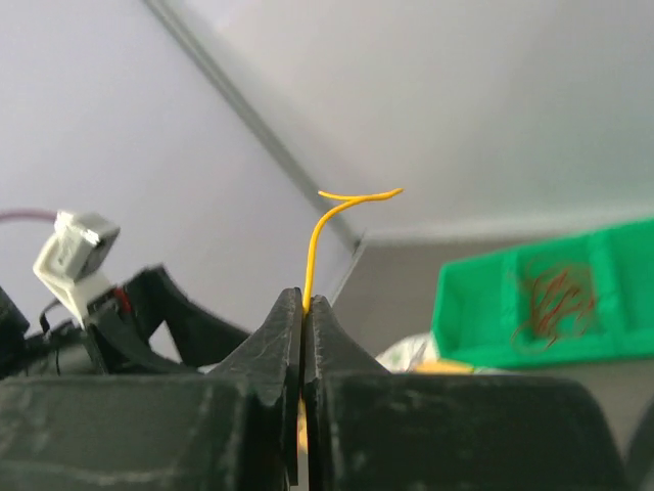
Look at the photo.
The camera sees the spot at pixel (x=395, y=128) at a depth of 0.83 meters.
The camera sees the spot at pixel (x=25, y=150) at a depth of 0.71 meters.
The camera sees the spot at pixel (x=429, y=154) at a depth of 0.84 meters.
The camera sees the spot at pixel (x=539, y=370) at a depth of 0.63 meters.
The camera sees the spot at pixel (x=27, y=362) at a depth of 0.31 meters.
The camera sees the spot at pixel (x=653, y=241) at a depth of 0.62 meters.
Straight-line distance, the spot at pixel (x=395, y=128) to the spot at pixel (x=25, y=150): 0.64 meters.
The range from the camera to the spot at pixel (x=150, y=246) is 0.85 meters.
